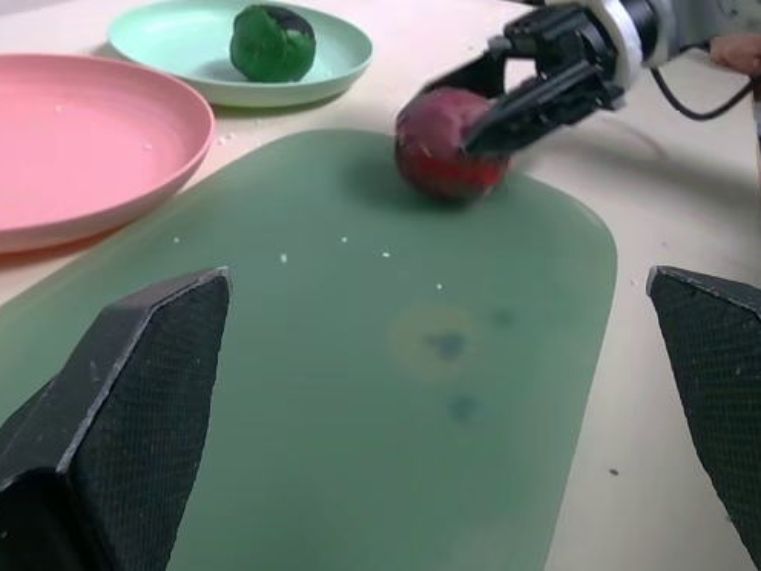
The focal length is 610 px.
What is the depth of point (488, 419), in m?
0.214
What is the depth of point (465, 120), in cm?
29.5
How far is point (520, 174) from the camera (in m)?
0.366
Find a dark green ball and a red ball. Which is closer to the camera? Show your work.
Dark green ball: pixel (273, 42), depth ≈ 40.8 cm
Red ball: pixel (434, 125), depth ≈ 29.5 cm
Depths: 29.5 < 40.8
Closer to the camera: red ball
